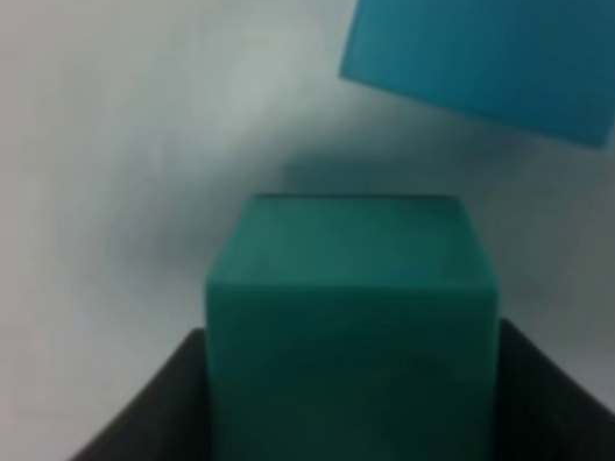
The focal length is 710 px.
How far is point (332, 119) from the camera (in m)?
0.151
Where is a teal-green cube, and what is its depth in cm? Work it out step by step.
Position in the image: (350, 297)
Edges: (206, 327), (499, 327)
Size in pixels = 499 − 206 = 293 px
True size ≈ 4.6 cm
Depth = focal length × true size ÷ size in pixels = 710 × 4.6 ÷ 293 = 11.1 cm
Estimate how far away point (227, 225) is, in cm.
15.9
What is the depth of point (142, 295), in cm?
16.3
